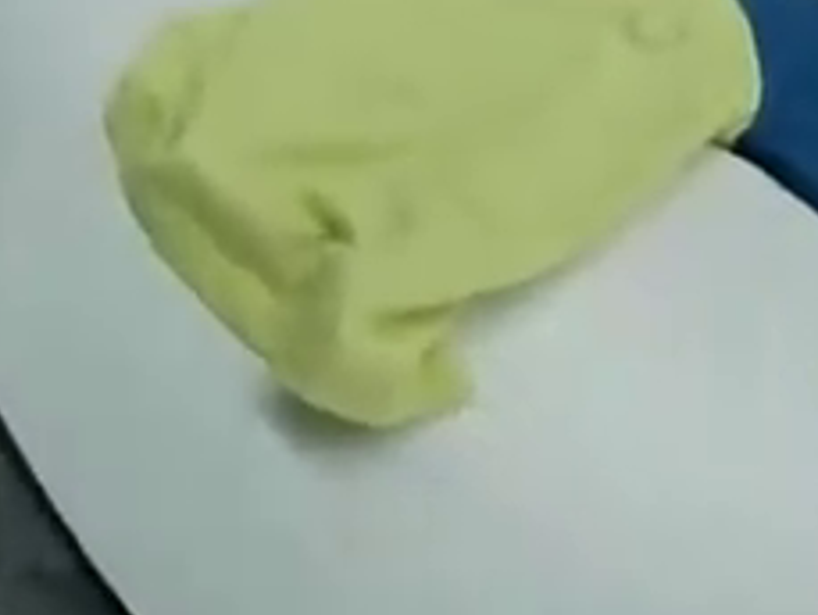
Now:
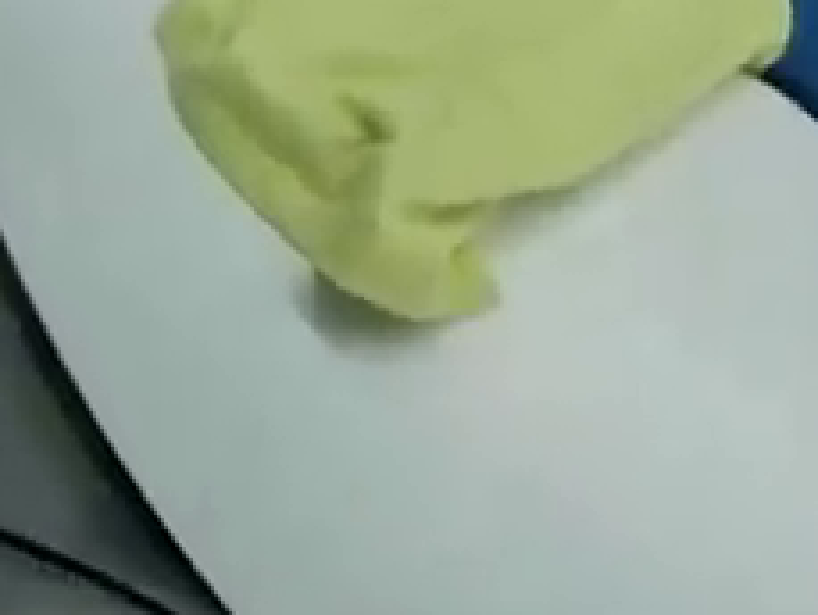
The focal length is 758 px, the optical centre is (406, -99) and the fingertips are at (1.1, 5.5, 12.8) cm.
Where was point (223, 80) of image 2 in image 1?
[176, 175]
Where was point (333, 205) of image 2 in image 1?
[293, 305]
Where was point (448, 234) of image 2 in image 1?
[415, 338]
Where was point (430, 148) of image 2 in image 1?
[391, 249]
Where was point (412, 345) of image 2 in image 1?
[379, 449]
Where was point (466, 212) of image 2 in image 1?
[432, 315]
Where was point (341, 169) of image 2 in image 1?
[299, 268]
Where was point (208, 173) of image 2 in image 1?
[166, 274]
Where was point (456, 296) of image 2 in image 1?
[423, 399]
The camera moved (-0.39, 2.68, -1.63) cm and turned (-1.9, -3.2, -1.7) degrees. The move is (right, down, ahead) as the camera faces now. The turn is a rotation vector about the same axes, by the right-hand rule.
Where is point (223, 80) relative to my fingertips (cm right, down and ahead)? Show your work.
Same point in image 1: (176, 175)
Lens distortion: too large to triangulate
Estimated depth ≈ 34.2 cm
Right of the camera ≈ -8.6 cm
Down from the camera ≈ 8.4 cm
From the fingertips = (right, down, depth) - fingertips = (-8.6, 8.4, 34.2) - (1.1, 5.5, 12.8) = (-9.7, 2.9, 21.4) cm
Would the fingertips close on that exact spot? no
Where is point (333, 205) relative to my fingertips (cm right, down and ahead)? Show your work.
Same point in image 1: (293, 305)
Lens distortion: too large to triangulate
Estimated depth ≈ 28.8 cm
Right of the camera ≈ -2.9 cm
Down from the camera ≈ 12.3 cm
From the fingertips = (right, down, depth) - fingertips = (-2.9, 12.3, 28.8) - (1.1, 5.5, 12.8) = (-4.0, 6.8, 16.0) cm
Would the fingertips close on that exact spot? no
